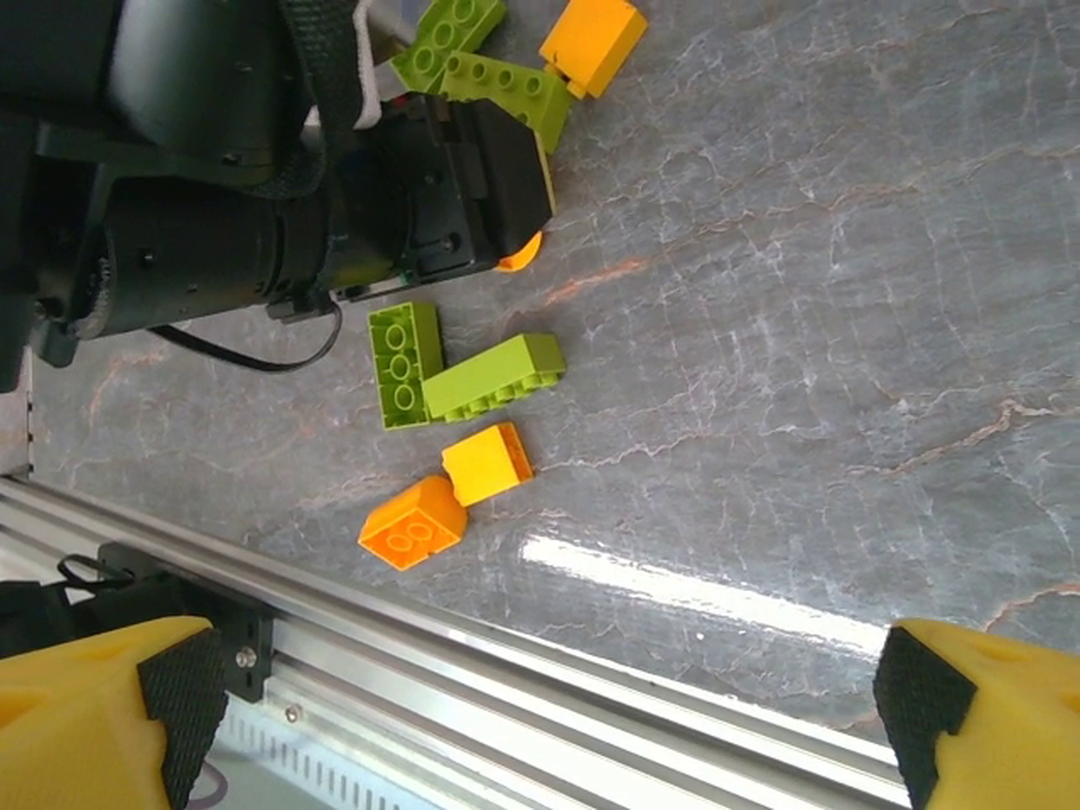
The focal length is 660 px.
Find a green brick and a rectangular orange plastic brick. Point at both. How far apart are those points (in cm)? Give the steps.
Green brick: pixel (527, 363), depth ≈ 29.8 cm
Rectangular orange plastic brick: pixel (417, 523), depth ≈ 33.9 cm
Offset across the image ≈ 9.9 cm
Depth offset = 33.9 − 29.8 = 4.1 cm
Distance = √(offset across the image² + depth offset²) = √(9.9² + 4.1²) = 10.7 cm
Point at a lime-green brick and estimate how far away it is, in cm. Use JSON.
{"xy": [534, 97], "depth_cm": 29.9}
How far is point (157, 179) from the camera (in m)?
0.159
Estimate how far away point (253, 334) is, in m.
0.434
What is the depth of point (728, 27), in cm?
27.6
